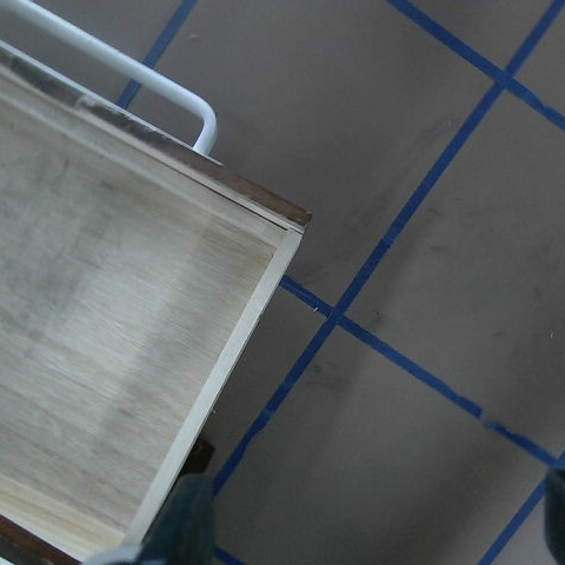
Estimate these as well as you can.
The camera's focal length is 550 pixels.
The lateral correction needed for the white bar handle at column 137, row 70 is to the left.
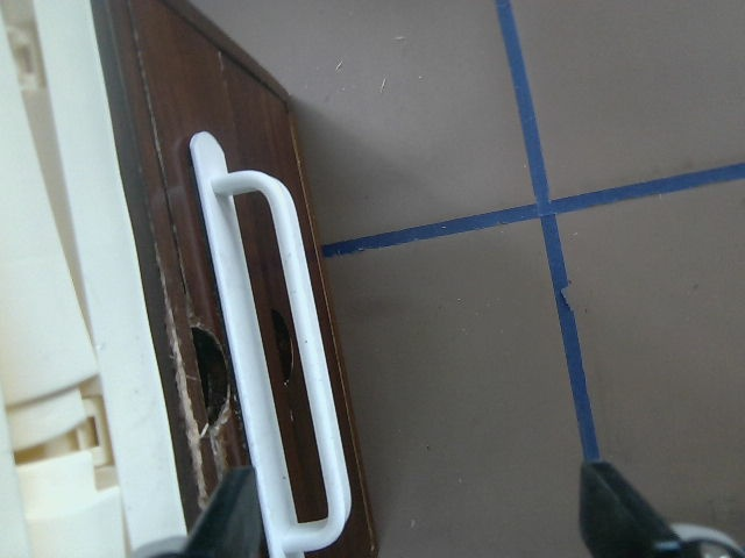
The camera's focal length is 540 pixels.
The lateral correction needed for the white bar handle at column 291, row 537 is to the left.
